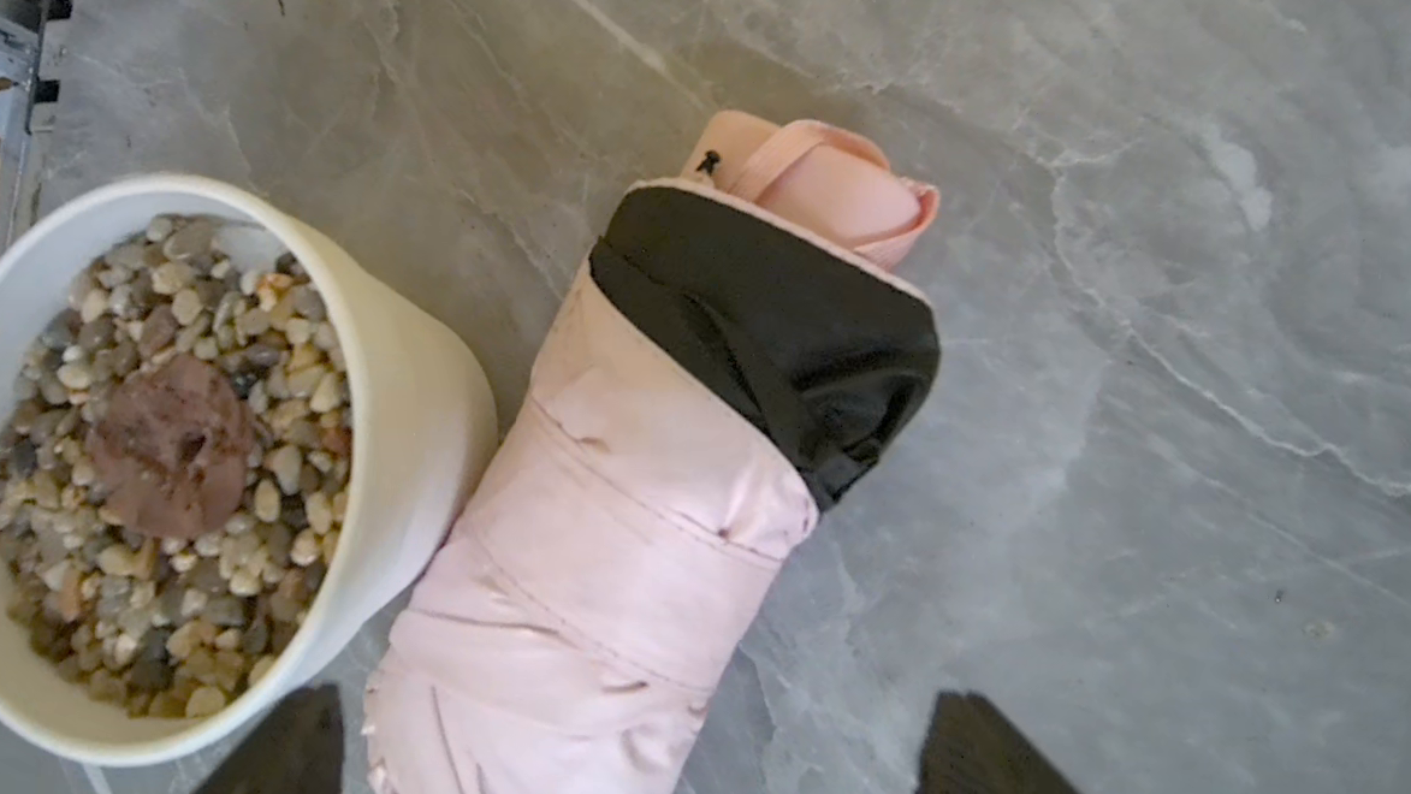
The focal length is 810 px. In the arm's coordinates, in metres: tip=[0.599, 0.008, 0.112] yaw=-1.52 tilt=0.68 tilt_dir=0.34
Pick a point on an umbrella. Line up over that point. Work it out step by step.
Umbrella: at (620, 533)
Where the gripper would land: (690, 623)
Gap right in the image: about -0.011 m
Gap up in the image: about 0.016 m
Image right, in the arm's axes = (cos(yaw), sin(yaw)) = (cos(-1.52), sin(-1.52)) = (0.051, -0.999)
Image up, in the arm's axes = (-sin(yaw), cos(yaw)) = (0.999, 0.051)
Move = gap right * image right + gap up * image up = -0.011 * (0.051, -0.999) + 0.016 * (0.999, 0.051) = (0.015, 0.012) m
Target = tip + move = (0.599, 0.008) + (0.015, 0.012) = (0.614, 0.020) m
Length of the move = sqrt(0.015^2 + 0.012^2) = 0.019 m
Lined up before moving (within 0.02 m)? 0.019 < 0.02, so yes
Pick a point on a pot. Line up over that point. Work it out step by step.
Pot: at (427, 383)
Where the gripper would land: (690, 623)
Gap right in the image: about -0.048 m
Gap up in the image: about 0.041 m
Image right, in the arm's axes = (cos(yaw), sin(yaw)) = (cos(-1.52), sin(-1.52)) = (0.051, -0.999)
Image up, in the arm's axes = (-sin(yaw), cos(yaw)) = (0.999, 0.051)
Move = gap right * image right + gap up * image up = -0.048 * (0.051, -0.999) + 0.041 * (0.999, 0.051) = (0.039, 0.050) m
Target = tip + move = (0.599, 0.008) + (0.039, 0.050) = (0.638, 0.058) m
Length of the move = sqrt(0.039^2 + 0.050^2) = 0.063 m
Lined up before moving (within 0.02 m)? 0.063 >= 0.02, so no
